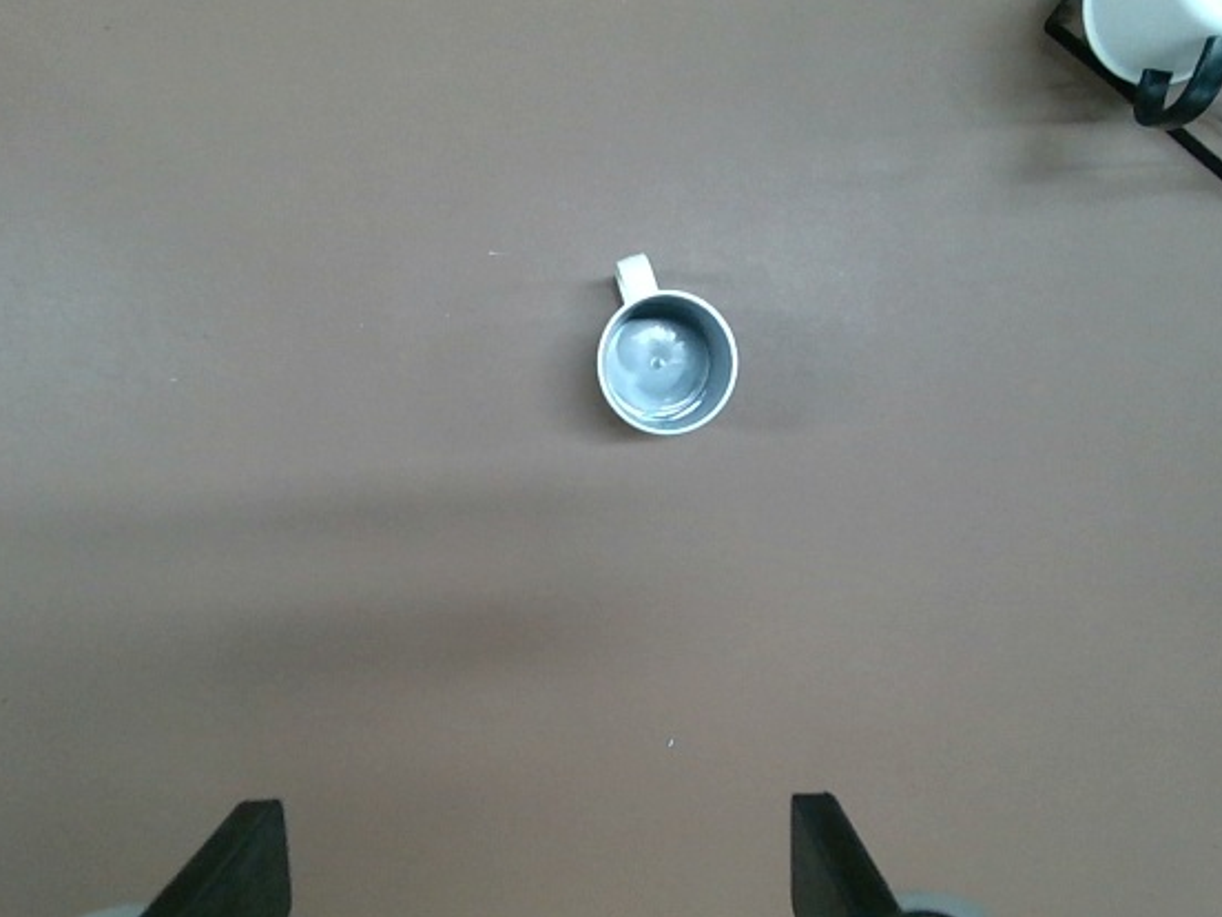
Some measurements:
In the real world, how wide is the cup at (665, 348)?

Somewhere near 3.5 inches.

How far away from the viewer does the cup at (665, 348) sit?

The depth is 23.1 inches.

